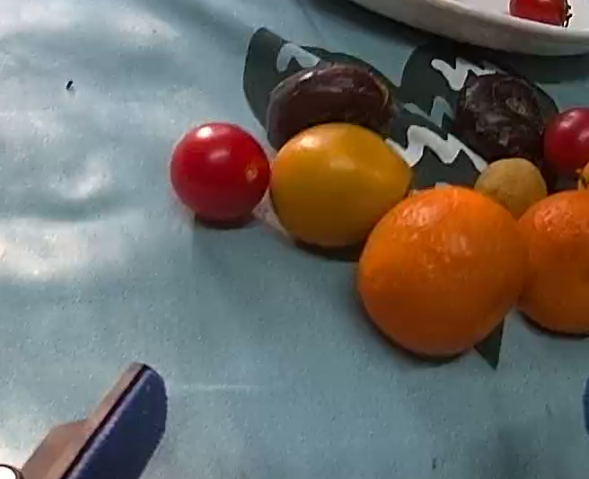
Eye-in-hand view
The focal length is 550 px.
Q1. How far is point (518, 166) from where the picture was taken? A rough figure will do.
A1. Approximately 18cm

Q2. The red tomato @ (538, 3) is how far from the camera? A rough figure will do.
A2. Approximately 25cm

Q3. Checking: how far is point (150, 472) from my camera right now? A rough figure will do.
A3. Approximately 12cm

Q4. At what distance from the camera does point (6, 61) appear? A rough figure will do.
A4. Approximately 20cm

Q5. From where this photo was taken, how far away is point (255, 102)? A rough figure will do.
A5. Approximately 21cm

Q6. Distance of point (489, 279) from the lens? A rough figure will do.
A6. Approximately 13cm

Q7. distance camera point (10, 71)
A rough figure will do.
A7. Approximately 20cm

